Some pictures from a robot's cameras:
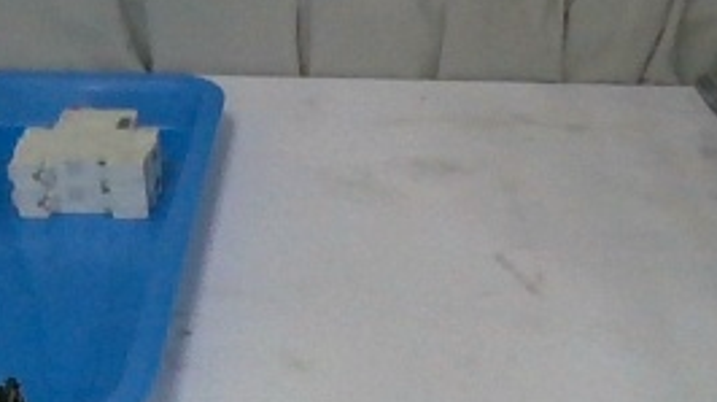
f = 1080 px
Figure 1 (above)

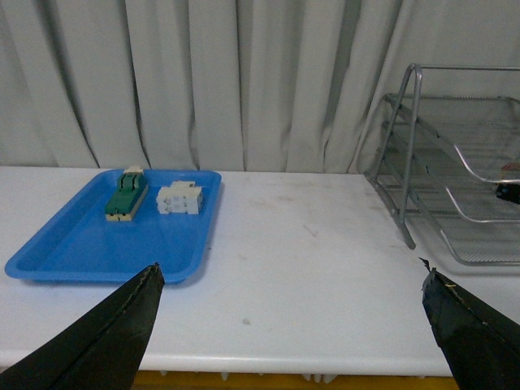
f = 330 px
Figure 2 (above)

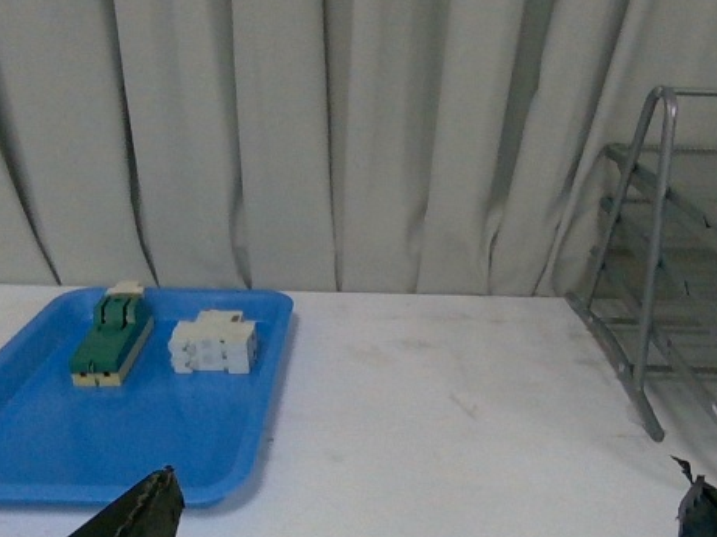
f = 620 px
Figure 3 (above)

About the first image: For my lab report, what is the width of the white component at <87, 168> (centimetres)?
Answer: 8.2 centimeters or so.
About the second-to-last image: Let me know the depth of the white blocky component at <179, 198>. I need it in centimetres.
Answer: The white blocky component at <179, 198> sits about 58.2 centimeters away.
